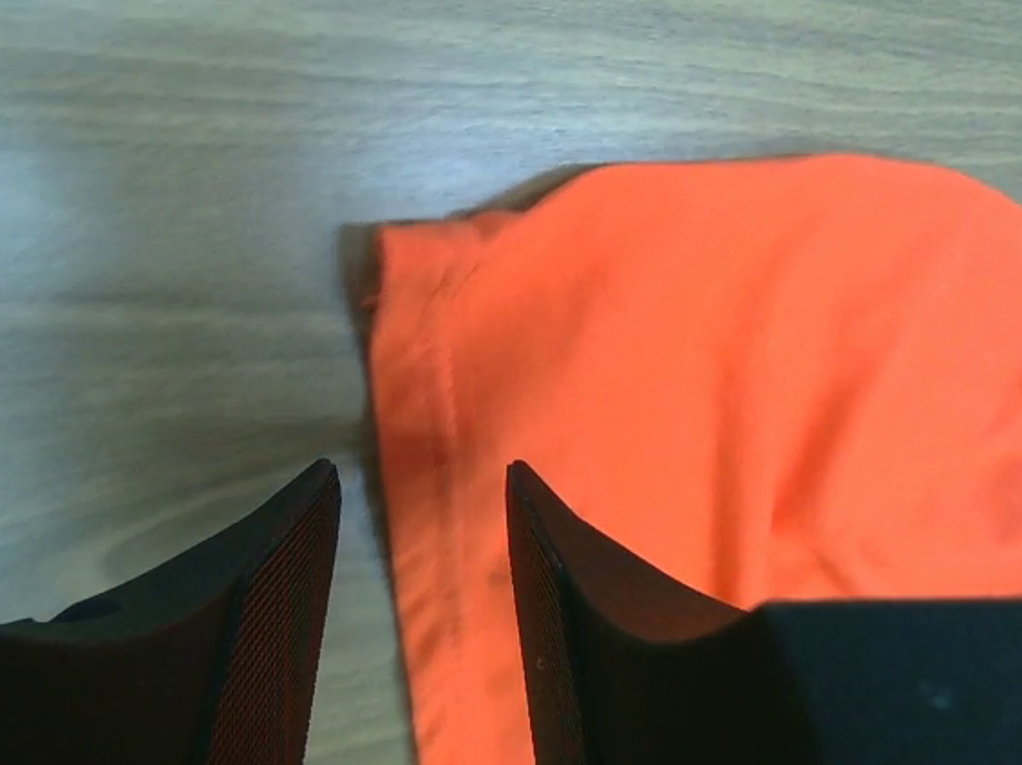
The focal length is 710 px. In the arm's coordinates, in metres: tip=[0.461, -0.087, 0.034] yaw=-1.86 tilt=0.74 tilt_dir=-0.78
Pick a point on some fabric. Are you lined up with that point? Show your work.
Fabric: pixel (755, 360)
Going straight down, the gripper lands at: (393, 440)
Offset right in the image ~ 0.110 m
Offset up in the image ~ 0.009 m
Image right, in the arm's axes = (cos(yaw), sin(yaw)) = (cos(-1.86), sin(-1.86)) = (-0.285, -0.958)
Image up, in the arm's axes = (-sin(yaw), cos(yaw)) = (0.958, -0.285)
Move = offset right * image right + offset up * image up = 0.110 * (-0.285, -0.958) + 0.009 * (0.958, -0.285) = (-0.023, -0.108) m
Target = tip + move = (0.461, -0.087) + (-0.023, -0.108) = (0.438, -0.195) m
Length of the move = sqrt((-0.023)**2 + (-0.108)**2) = 0.110 m
Lined up (within 0.02 m)? 0.110 >= 0.02, so no
